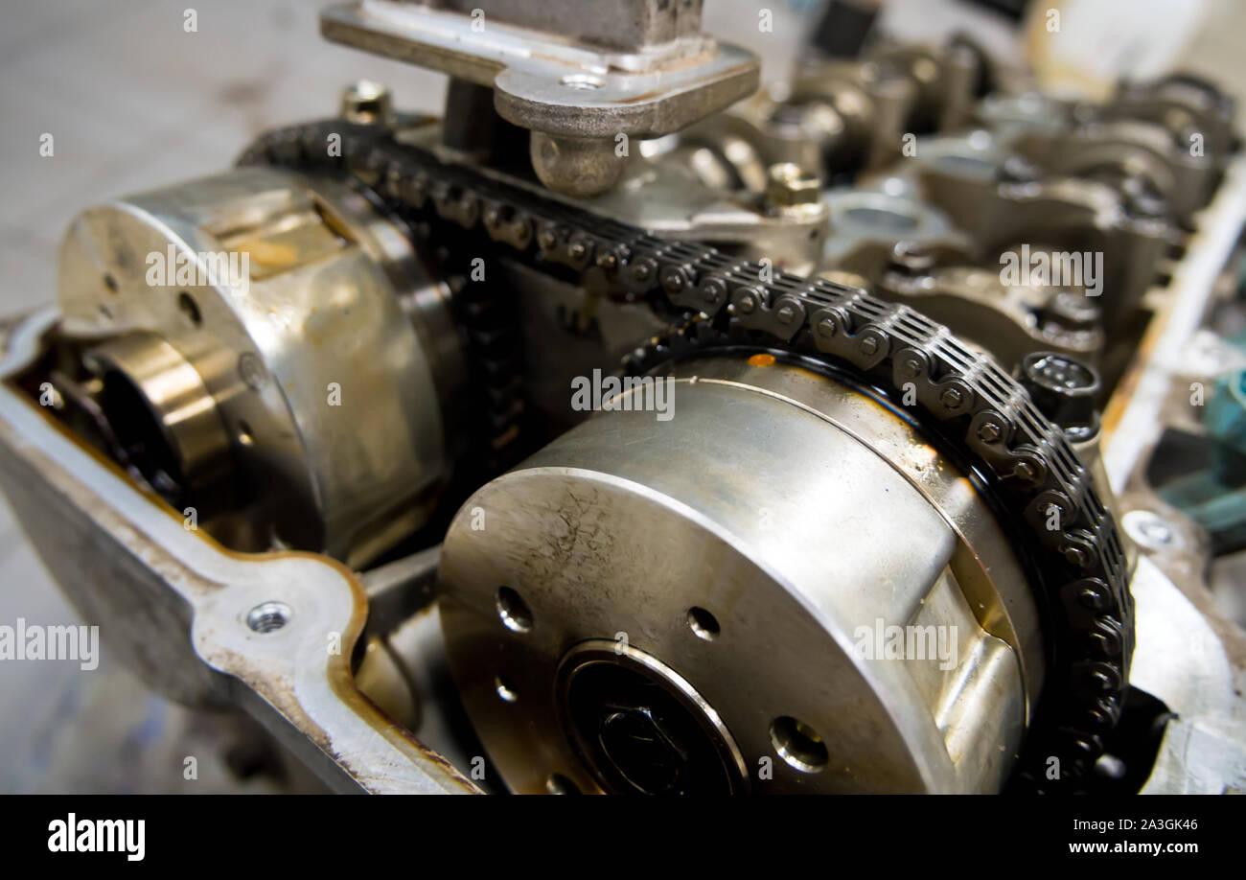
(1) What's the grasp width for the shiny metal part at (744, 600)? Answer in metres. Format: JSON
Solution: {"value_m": 0.100}
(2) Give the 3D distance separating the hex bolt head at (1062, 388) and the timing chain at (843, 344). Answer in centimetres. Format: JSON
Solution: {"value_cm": 5.4}
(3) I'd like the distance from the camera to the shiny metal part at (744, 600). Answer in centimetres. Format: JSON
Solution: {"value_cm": 21.7}
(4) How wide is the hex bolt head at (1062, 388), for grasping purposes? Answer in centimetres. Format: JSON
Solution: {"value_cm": 1.3}
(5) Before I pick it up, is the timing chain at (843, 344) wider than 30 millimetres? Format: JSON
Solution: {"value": false}
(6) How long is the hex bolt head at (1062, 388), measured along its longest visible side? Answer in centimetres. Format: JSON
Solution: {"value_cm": 1.9}
